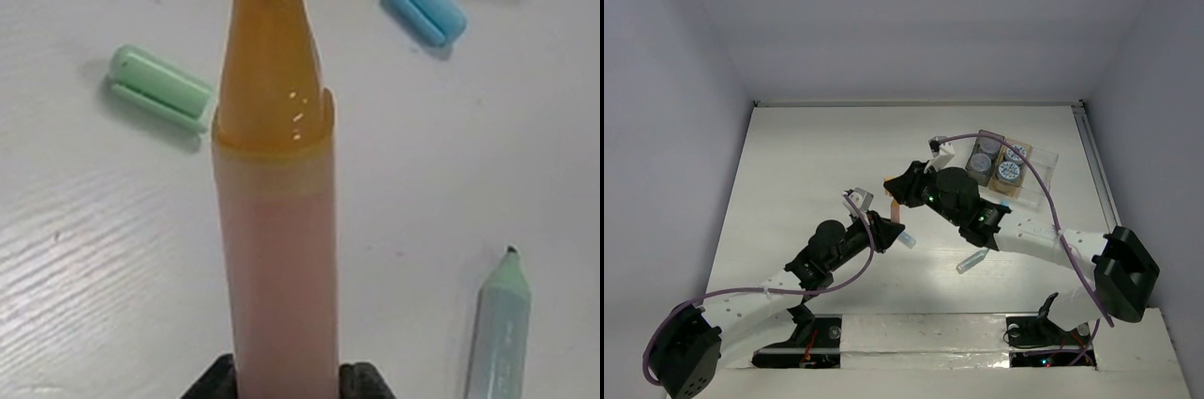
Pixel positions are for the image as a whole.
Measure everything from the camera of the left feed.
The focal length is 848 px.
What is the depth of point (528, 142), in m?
0.457
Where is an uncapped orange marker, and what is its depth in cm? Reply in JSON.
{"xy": [274, 250], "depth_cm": 10.0}
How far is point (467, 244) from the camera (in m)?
0.398
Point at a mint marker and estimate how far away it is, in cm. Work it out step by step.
Position in the image: (497, 361)
Edge pixels: (468, 350), (525, 357)
Apparent size = sqrt((525 - 468)**2 + (357 - 350)**2) = 57 px
True size ~ 2.4 cm
Depth = focal length * true size / apparent size = 848 * 2.4 / 57 = 35.7 cm
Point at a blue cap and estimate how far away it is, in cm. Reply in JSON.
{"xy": [426, 12], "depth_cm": 44.4}
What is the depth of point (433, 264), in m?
0.381
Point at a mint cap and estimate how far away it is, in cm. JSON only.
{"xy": [162, 87], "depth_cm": 33.1}
